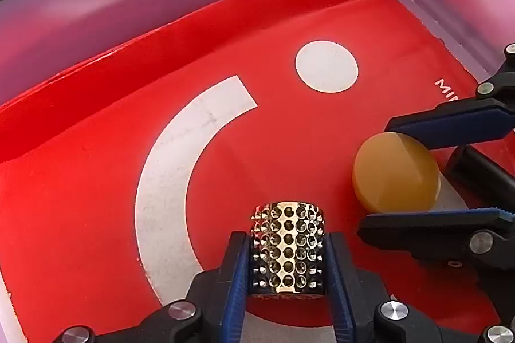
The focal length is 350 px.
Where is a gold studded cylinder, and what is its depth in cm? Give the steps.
Position in the image: (286, 233)
Edge pixels: (287, 201), (287, 294)
Size in the image = 294 - 201 = 93 px
Actual size ≈ 2.9 cm
Distance from the camera = focal length × actual size / size in the image = 350 × 2.9 / 93 = 10.9 cm
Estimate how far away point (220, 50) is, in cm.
16.1
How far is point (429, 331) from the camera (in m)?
0.067
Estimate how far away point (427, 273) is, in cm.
13.0
